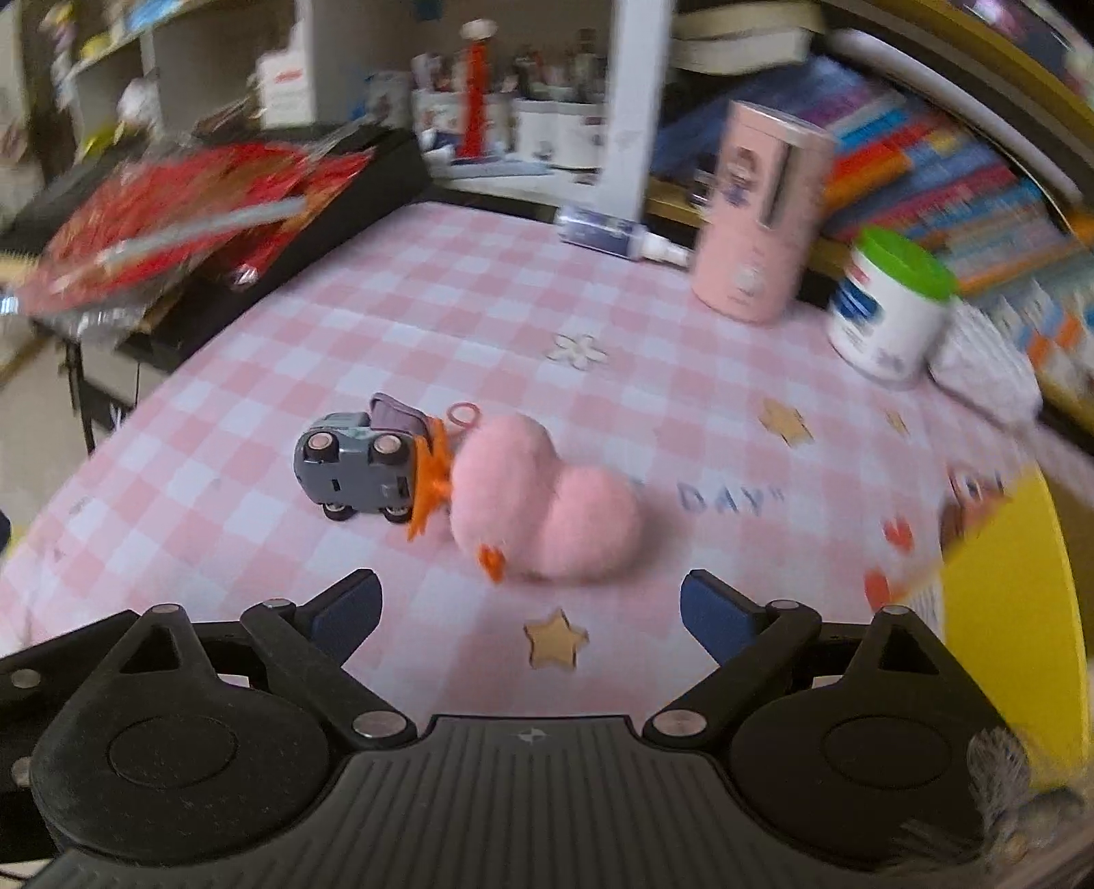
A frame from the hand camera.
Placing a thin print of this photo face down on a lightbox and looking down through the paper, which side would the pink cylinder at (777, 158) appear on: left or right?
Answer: left
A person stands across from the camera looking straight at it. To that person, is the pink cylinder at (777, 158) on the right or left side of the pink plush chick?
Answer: left
